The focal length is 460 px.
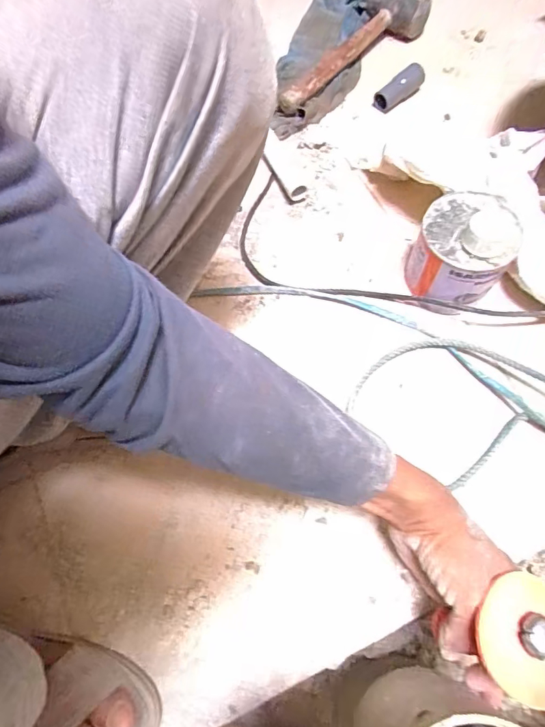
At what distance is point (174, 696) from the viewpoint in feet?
1.318

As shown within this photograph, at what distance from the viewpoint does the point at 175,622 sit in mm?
424

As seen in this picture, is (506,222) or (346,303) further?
(346,303)

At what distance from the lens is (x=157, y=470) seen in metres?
0.482

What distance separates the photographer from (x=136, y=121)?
20.9 cm

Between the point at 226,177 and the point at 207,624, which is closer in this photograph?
the point at 226,177

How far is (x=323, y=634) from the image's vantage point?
417mm

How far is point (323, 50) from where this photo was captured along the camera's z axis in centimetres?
71.0

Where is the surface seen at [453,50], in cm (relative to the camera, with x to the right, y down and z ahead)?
(28.9, -49.8, 74.1)

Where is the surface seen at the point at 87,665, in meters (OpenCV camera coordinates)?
(-0.153, 0.249, 0.383)

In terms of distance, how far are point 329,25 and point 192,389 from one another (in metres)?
0.767

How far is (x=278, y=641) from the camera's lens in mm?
416

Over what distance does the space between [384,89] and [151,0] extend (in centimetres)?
57.5

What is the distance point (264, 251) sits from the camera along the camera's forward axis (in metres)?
0.584

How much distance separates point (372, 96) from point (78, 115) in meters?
0.595

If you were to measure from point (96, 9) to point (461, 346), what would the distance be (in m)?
0.451

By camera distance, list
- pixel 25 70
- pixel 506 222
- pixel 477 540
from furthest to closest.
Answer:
1. pixel 506 222
2. pixel 477 540
3. pixel 25 70

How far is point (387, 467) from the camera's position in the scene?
0.317 meters

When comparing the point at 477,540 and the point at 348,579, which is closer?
the point at 477,540

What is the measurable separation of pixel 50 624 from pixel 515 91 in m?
0.892

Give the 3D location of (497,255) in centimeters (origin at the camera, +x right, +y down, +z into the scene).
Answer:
(22.2, -10.6, 45.9)

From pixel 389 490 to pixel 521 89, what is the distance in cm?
67.7

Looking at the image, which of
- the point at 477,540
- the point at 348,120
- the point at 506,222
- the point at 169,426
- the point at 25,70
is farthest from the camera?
the point at 348,120
